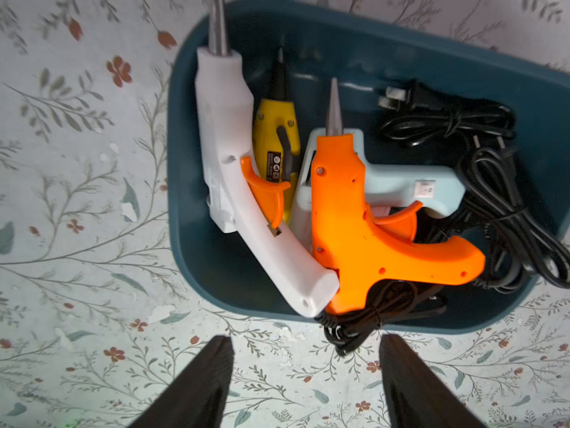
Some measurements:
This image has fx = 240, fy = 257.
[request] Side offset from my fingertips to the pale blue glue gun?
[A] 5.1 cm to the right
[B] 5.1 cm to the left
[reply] [A]
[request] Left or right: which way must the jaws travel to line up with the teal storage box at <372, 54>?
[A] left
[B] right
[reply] [B]
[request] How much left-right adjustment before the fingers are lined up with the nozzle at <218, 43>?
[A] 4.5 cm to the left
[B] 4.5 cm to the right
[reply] [A]
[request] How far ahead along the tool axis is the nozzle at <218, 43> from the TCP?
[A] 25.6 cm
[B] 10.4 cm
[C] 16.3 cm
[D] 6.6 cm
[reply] [D]
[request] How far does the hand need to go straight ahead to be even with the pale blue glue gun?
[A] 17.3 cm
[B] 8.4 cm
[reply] [B]
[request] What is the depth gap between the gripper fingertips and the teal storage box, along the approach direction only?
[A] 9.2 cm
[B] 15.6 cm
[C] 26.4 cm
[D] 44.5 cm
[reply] [A]
